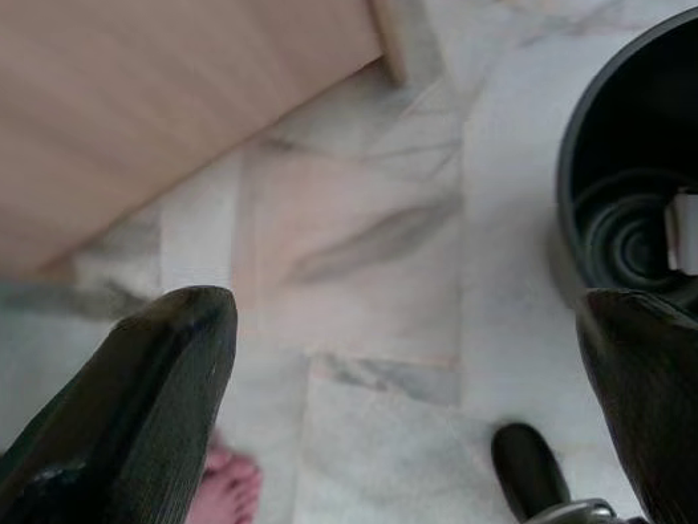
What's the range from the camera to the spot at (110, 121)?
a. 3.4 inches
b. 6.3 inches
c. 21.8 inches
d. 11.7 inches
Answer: c
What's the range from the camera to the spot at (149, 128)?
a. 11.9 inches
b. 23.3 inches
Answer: b
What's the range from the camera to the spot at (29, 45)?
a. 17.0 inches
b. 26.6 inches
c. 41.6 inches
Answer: a
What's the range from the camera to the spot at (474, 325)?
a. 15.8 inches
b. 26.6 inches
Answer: b
